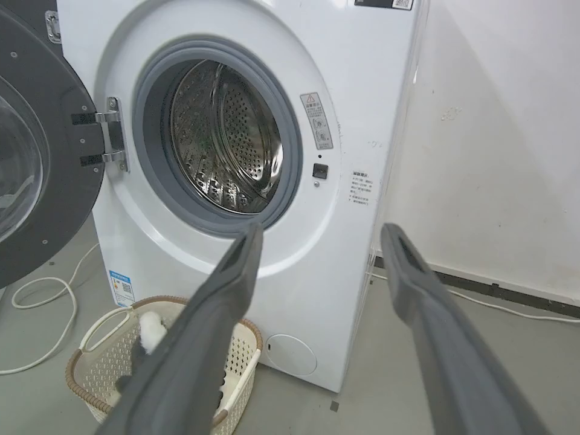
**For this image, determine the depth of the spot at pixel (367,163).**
about 39.8 cm

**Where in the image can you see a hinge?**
(110,133)

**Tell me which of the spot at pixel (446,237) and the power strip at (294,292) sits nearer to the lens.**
I can't find the power strip in this picture.

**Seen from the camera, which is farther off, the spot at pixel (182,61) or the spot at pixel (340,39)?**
the spot at pixel (182,61)

